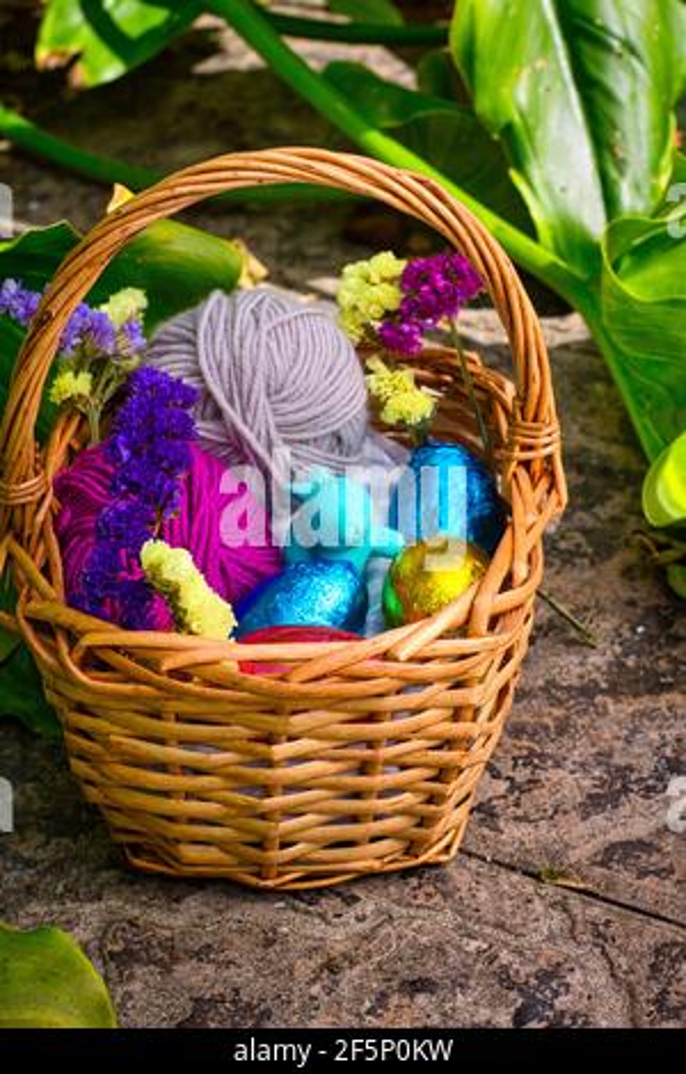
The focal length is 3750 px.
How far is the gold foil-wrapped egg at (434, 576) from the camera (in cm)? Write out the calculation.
Endpoints: (385, 622), (486, 557)
Actual size ≈ 4.5 cm
Size in the image = √((486 - 385)² + (622 - 557)²) = 120 px
Distance from the camera = focal length × actual size / size in the image = 3750 × 4.5 / 120 = 140.6 cm
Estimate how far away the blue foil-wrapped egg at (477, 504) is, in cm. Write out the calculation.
Endpoints: (413, 449), (498, 542)
Actual size ≈ 4.9 cm
Size in the image = √((498 - 413)² + (542 - 449)²) = 126 px
Distance from the camera = focal length × actual size / size in the image = 3750 × 4.9 / 126 = 145.8 cm
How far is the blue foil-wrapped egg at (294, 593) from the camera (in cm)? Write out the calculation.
Endpoints: (240, 616), (366, 612)
Actual size ≈ 4.8 cm
Size in the image = √((366 - 240)² + (616 - 612)²) = 126 px
Distance from the camera = focal length × actual size / size in the image = 3750 × 4.8 / 126 = 142.9 cm
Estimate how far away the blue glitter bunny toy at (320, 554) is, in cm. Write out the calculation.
Endpoints: (239, 613), (382, 613)
Actual size ≈ 5.5 cm
Size in the image = 382 - 239 = 143 px
Distance from the camera = focal length × actual size / size in the image = 3750 × 5.5 / 143 = 144.2 cm
